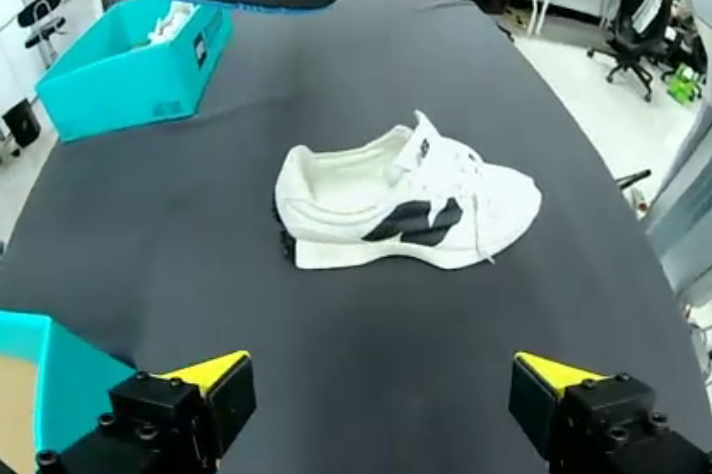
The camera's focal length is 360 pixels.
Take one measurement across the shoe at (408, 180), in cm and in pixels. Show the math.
Actual span ≈ 12.7 cm
Endpoints: (408, 129), (408, 255)
Apparent span = 255 - 129 = 126 px
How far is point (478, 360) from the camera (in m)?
0.32
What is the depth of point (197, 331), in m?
0.32
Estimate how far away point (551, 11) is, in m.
3.12
